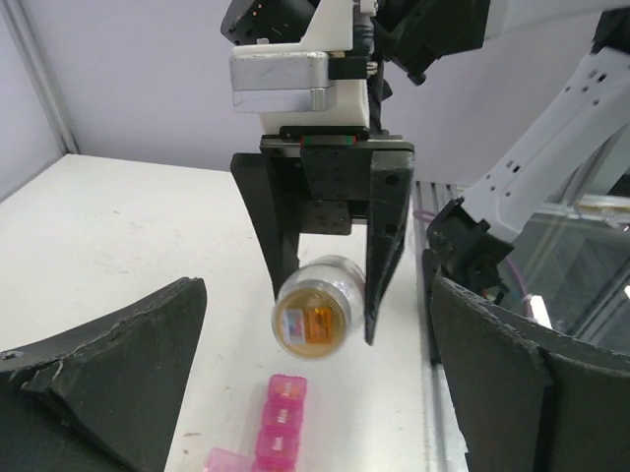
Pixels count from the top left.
Operator: aim check on the bottle, tolerance 2 cm
Options: Yes | No
Robot: No
Operator: The pink pill organiser at (283, 412), left of the hand or right of it?
Options: left | right
Robot: left
Operator: How far away from the viewer does the bottle sit?
Options: 9 cm | 41 cm | 19 cm
Robot: 19 cm
Operator: Tell me how much farther the gripper must advance to line up with the pink pill organiser at (283, 412). Round it.
Robot: 3 cm
